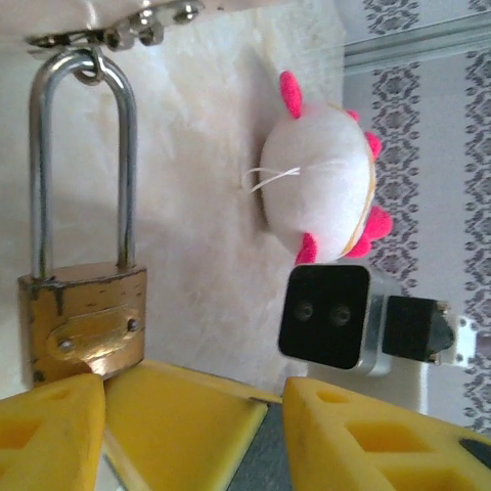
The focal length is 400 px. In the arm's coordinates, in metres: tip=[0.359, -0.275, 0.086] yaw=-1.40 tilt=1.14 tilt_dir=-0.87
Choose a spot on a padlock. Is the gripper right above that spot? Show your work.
Padlock: pixel (83, 327)
Spot straight below the gripper: (155, 388)
Error right in the image ≈ -0.015 m
Error up in the image ≈ 0.017 m
Image right, in the arm's axes = (cos(yaw), sin(yaw)) = (cos(-1.40), sin(-1.40)) = (0.170, -0.985)
Image up, in the arm's axes = (-sin(yaw), cos(yaw)) = (0.985, 0.170)
Move = error right · image right + error up · image up = -0.015 · (0.170, -0.985) + 0.017 · (0.985, 0.170) = (0.014, 0.018) m
Goal = tip + move = (0.359, -0.275) + (0.014, 0.018) = (0.373, -0.257) m
Length of the move = √(0.014² + 0.018²) = 0.023 m
Lined up (within 0.02 m)? 0.023 ≥ 0.02, so no
